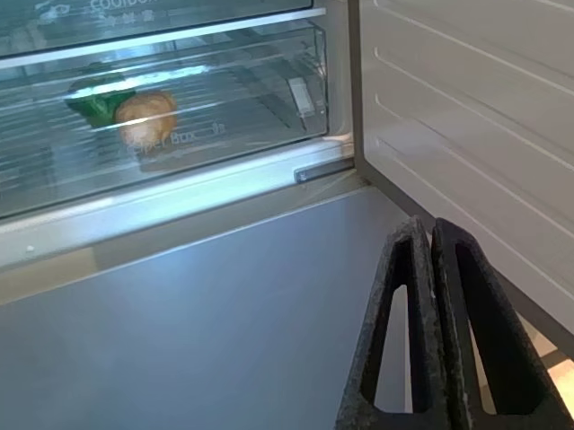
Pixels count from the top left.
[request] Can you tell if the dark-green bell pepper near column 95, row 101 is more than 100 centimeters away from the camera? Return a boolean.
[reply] false
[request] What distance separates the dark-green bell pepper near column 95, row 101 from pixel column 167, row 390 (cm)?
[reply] 38.6 centimeters
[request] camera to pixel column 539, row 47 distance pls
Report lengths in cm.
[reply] 41.7 centimeters
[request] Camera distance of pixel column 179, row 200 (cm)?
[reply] 77.2 centimeters
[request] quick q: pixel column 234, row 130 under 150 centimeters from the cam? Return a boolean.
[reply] true
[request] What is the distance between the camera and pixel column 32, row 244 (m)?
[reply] 0.728 meters
